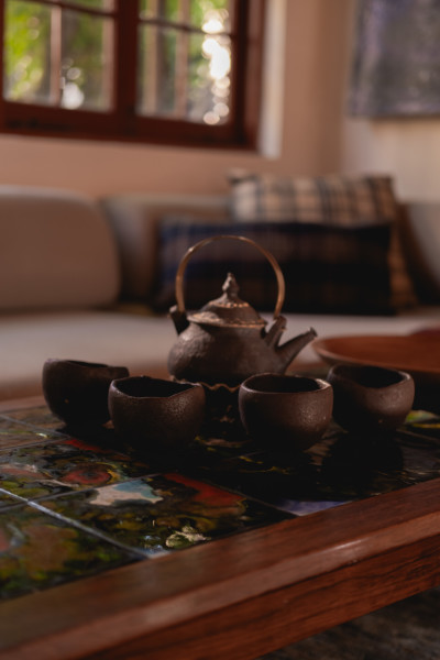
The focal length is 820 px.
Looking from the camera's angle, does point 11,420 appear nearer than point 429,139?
Yes

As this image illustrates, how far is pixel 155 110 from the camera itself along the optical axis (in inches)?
123

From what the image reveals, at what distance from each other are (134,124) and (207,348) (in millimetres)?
2133

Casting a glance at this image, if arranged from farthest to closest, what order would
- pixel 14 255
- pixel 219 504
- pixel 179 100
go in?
1. pixel 179 100
2. pixel 14 255
3. pixel 219 504

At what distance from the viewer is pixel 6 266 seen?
7.14 feet

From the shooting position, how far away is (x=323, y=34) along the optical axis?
346 cm

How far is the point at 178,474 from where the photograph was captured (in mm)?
889

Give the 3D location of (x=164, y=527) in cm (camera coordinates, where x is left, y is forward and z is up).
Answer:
(5, 73, -18)

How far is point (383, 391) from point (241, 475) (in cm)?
25

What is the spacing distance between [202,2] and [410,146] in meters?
1.00

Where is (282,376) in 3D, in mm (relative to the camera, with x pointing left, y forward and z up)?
(-78, 1032, -59)

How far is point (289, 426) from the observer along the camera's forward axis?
933mm

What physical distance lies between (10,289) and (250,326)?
4.14 ft

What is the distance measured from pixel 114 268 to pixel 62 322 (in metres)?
0.39

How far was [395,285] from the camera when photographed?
2529mm

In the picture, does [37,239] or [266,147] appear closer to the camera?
[37,239]

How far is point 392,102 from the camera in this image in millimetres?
3262

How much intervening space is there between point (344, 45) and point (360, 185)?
41.0 inches

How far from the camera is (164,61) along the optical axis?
3.11 m

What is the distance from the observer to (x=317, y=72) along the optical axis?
3479 millimetres

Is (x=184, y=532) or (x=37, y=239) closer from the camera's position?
(x=184, y=532)

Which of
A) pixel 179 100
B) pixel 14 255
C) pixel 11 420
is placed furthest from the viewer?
pixel 179 100

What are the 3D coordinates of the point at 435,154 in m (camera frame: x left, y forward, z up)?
(-0.85, 3.24, 0.69)
